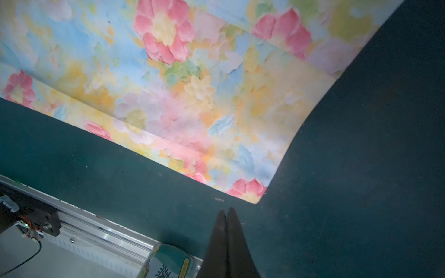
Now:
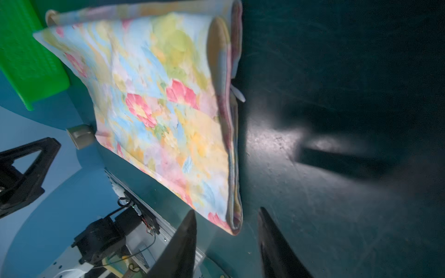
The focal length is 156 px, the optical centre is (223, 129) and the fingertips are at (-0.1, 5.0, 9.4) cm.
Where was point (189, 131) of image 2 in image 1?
[253, 83]
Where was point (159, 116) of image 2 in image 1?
[202, 50]
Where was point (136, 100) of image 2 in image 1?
[173, 9]
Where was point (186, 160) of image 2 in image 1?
[222, 119]
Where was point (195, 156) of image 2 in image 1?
[242, 115]
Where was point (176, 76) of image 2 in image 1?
[299, 7]
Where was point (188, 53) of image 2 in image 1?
out of view
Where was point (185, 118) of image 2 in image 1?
[260, 65]
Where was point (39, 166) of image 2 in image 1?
out of view
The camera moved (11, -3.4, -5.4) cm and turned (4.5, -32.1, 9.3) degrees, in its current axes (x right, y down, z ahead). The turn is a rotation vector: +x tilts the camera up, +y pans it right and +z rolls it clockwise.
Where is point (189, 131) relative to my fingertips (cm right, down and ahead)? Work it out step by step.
Same point in image 1: (253, 83)
Lens distortion: small
Corrected for the turn = (253, 83) rotated by (-4.5, 32.1, -9.3) degrees = (354, 70)
Parallax in x = 354 - 189 = 165 px
Pixels from centre = 354 - 223 = 131 px
Depth = (focal length * move right - pixels from centre * move ahead) / parallax = (156 * 11 - 131 * (-5.4)) / 165 = (1716 - (-707.4)) / 165 = 2423.4 / 165 = 14.7 cm
Right of the camera = (x - centre x) * depth / focal length = (189 - 223) * 14.7 / 156 = -3.2 cm
Down from the camera = (y - centre y) * depth / focal length = (131 - 129) * 14.7 / 156 = 0.2 cm
Offset = (right, down, depth) - fingertips = (-3.2, 0.2, 14.7) - (-0.1, 5.0, 9.4) = (-3.1, -4.8, 5.3) cm
Between the fingers? no
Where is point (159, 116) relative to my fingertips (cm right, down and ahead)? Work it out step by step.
Same point in image 1: (202, 50)
Lens distortion: small
Corrected for the turn = (202, 50) rotated by (-4.5, 32.1, -9.3) degrees = (280, 58)
Parallax in x = 280 - 159 = 121 px
Pixels from centre = 280 - 223 = 57 px
Depth = (focal length * move right - pixels from centre * move ahead) / parallax = (156 * 11 - 57 * (-5.4)) / 121 = (1716 - (-307.8)) / 121 = 2023.8 / 121 = 16.7 cm
Right of the camera = (x - centre x) * depth / focal length = (159 - 223) * 16.7 / 156 = -6.9 cm
Down from the camera = (y - centre y) * depth / focal length = (116 - 129) * 16.7 / 156 = -1.4 cm
Offset = (right, down, depth) - fingertips = (-6.9, -1.4, 16.7) - (-0.1, 5.0, 9.4) = (-6.8, -6.4, 7.3) cm
Between the fingers? no
